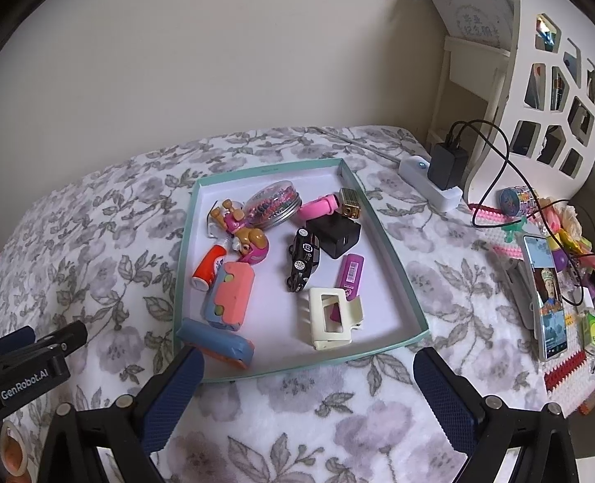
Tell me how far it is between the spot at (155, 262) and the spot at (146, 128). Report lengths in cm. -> 43.3 centimeters
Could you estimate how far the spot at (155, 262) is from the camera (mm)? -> 303 millimeters
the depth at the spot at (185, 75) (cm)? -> 44.8 centimeters
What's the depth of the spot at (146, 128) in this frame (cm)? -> 51.8 centimeters
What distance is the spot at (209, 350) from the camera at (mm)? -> 192 millimeters
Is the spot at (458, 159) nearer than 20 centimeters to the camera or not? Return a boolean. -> false
